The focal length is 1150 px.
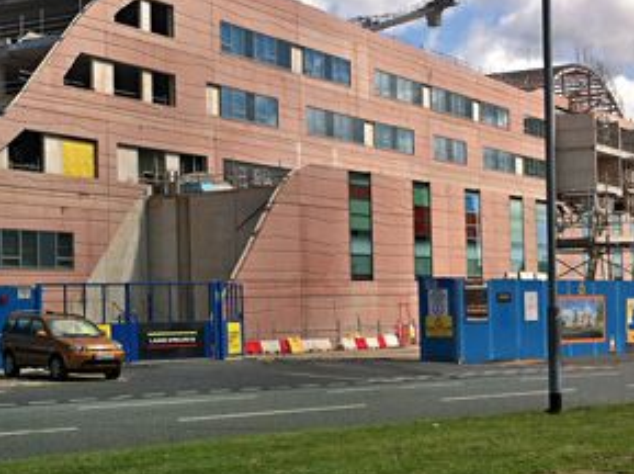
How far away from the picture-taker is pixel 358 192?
55.9m

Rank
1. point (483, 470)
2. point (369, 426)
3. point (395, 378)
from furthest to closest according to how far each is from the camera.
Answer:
point (395, 378) → point (369, 426) → point (483, 470)

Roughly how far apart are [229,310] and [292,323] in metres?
8.38

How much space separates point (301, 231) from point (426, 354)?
1623 centimetres

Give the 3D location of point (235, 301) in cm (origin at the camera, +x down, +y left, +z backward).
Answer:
(243, 305, -4294)

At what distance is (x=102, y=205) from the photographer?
48858 mm

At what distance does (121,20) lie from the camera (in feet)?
167

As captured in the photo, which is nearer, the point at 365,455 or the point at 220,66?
the point at 365,455

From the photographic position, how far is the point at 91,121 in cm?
4823

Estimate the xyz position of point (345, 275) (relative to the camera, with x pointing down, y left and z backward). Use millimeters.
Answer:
(1796, -1296, -53960)

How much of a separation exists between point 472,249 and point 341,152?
13596 millimetres

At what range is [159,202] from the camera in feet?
168

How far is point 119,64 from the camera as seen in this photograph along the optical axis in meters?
50.1

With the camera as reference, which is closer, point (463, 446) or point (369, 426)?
point (463, 446)

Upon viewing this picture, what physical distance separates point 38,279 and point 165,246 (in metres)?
7.10

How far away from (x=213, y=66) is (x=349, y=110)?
511 inches

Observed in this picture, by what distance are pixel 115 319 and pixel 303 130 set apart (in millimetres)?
21665

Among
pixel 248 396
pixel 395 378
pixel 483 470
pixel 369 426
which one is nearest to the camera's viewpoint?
pixel 483 470

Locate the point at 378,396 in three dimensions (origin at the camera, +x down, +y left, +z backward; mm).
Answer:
(2925, -1114, -21275)

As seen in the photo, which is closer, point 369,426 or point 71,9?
point 369,426

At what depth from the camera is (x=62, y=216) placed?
4690 centimetres

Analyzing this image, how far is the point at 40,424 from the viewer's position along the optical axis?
15931mm

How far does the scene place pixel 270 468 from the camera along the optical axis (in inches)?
399
